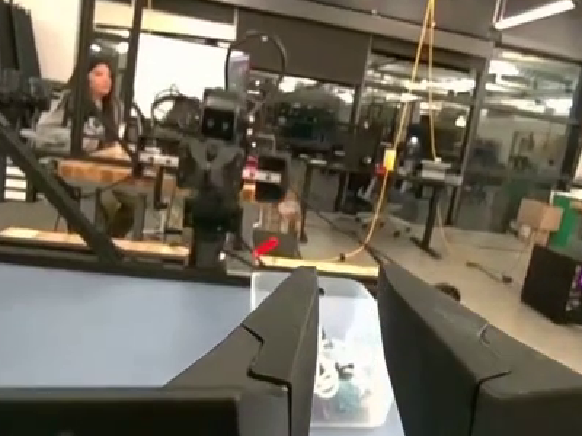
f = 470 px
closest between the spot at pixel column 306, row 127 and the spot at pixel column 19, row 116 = the spot at pixel column 19, row 116
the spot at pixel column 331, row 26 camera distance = 14.8 ft
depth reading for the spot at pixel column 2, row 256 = 2.3 ft
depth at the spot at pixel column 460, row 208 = 16.6 ft
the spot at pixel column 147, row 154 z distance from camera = 6.1 ft
